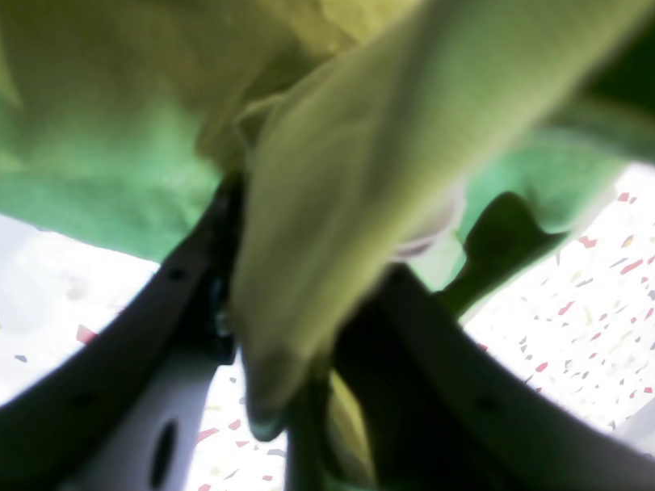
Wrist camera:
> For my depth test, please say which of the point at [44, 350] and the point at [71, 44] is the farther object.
the point at [44, 350]
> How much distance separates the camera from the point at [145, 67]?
approx. 13.0 centimetres
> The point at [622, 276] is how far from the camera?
approx. 36.2 centimetres
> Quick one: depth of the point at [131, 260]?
approx. 17.8 centimetres
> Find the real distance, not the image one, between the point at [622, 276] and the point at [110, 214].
approx. 37.0 centimetres
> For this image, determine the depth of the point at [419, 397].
approx. 6.7 centimetres
